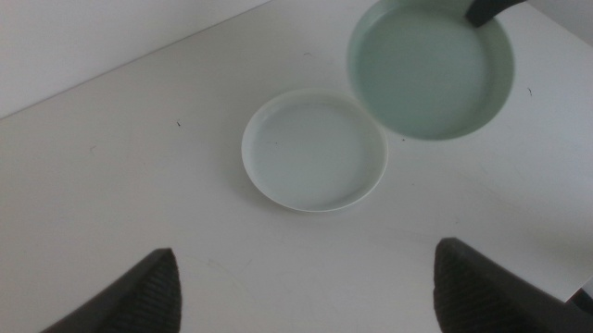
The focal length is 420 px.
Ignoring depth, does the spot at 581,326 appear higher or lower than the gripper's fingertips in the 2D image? lower
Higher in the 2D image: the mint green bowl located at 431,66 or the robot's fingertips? the mint green bowl located at 431,66
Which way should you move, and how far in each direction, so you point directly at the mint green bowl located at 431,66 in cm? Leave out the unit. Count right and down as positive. (14.6, -0.2)
